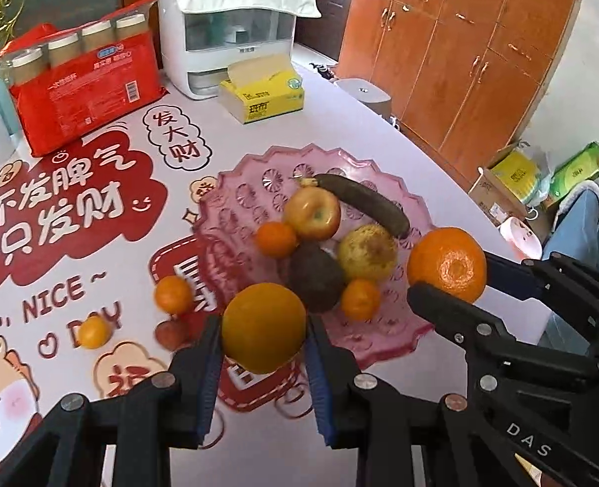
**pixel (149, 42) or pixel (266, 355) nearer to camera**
pixel (266, 355)

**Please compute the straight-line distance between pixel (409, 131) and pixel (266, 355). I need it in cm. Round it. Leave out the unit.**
209

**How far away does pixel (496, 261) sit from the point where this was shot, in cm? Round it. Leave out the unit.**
14

